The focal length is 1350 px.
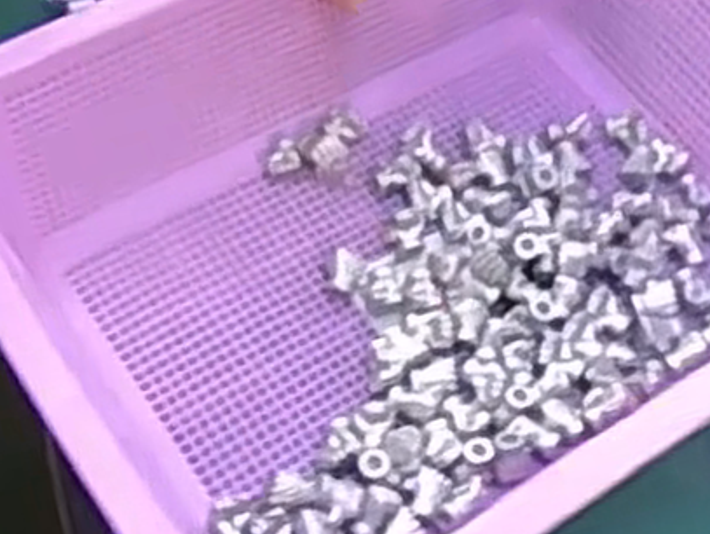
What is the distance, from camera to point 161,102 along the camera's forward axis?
0.481 metres

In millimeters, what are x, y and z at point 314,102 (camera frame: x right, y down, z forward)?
(-16, -65, 526)

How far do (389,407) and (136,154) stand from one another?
0.427 feet

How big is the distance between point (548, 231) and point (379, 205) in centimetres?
6.4

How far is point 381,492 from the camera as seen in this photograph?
43.7cm

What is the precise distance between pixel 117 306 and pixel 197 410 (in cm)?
5.1

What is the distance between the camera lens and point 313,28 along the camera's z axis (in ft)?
1.653

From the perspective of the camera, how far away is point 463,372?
1.539ft

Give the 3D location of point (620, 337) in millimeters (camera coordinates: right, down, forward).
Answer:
(94, 25, 481)

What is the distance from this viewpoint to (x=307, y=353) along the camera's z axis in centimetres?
47.1

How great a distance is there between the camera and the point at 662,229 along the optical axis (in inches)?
20.02

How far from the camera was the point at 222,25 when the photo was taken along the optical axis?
0.475 m

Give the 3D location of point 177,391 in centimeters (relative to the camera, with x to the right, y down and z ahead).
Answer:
(-6.1, 4.2, 46.4)

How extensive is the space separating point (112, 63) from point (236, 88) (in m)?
0.057

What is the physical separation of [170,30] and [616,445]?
0.206 m

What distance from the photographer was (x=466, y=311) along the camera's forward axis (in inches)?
18.97

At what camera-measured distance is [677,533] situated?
44.6cm
